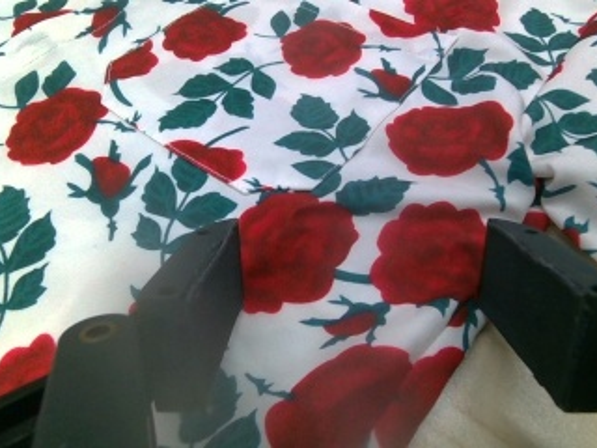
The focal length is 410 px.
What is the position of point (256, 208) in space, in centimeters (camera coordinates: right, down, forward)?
(-1.2, -0.4, 11.6)

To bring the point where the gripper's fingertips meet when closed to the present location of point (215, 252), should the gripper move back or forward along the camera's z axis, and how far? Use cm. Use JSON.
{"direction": "back", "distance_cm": 3.3}

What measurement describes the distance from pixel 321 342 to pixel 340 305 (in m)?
0.010

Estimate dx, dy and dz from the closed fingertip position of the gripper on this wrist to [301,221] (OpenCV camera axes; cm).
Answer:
(-1.6, -0.7, 0.1)

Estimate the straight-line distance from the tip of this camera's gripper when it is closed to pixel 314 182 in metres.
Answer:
0.023

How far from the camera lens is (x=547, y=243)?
0.072 metres

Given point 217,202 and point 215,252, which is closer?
point 215,252

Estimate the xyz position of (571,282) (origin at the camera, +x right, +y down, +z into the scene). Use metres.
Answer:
(0.043, 0.009, 0.060)

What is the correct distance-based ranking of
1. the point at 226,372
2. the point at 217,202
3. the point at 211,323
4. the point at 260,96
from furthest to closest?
the point at 260,96 > the point at 217,202 > the point at 226,372 > the point at 211,323

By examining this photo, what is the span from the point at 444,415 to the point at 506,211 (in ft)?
0.177

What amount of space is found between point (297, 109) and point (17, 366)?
0.104m

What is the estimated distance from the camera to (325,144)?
0.412 ft

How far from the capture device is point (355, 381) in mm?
85

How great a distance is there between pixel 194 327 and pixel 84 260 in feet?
0.202

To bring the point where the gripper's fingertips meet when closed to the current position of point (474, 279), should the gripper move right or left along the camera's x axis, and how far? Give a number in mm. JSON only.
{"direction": "right", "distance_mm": 27}

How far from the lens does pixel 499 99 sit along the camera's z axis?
12.0cm

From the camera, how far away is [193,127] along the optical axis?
0.135 m

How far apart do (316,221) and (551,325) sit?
63mm

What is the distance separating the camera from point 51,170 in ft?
0.425

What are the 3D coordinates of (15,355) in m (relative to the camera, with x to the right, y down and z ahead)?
(-0.067, 0.031, 0.100)

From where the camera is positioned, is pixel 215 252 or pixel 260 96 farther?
pixel 260 96

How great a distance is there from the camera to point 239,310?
0.102 meters

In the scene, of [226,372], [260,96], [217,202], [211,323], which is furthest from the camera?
[260,96]

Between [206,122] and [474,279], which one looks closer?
[474,279]

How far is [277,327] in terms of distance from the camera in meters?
0.099

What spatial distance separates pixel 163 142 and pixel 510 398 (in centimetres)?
12.0

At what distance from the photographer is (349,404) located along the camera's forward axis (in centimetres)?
8.4
